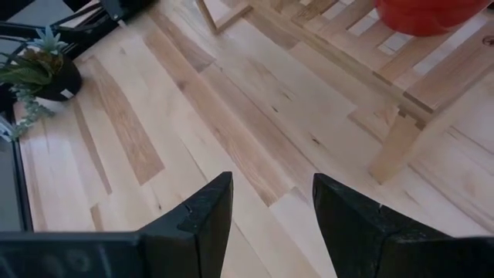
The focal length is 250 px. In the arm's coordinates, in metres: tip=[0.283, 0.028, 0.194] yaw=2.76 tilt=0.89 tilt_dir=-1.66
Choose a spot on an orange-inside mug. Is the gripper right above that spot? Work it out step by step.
Orange-inside mug: pixel (417, 18)
Where the gripper would land: (319, 238)
Offset right in the picture ≈ 0.089 m
Offset up in the picture ≈ 0.104 m
Picture right, in the arm's axes = (cos(yaw), sin(yaw)) = (cos(2.76), sin(2.76)) = (-0.928, 0.372)
Picture up, in the arm's axes = (-sin(yaw), cos(yaw)) = (-0.372, -0.928)
Move = offset right × picture right + offset up × picture up = 0.089 × (-0.928, 0.372) + 0.104 × (-0.372, -0.928) = (-0.121, -0.063) m
Goal = tip + move = (0.283, 0.028) + (-0.121, -0.063) = (0.162, -0.035) m
Distance to move = √((-0.121)² + (-0.063)²) = 0.136 m
Lined up (within 0.02 m)? 0.136 ≥ 0.02, so no
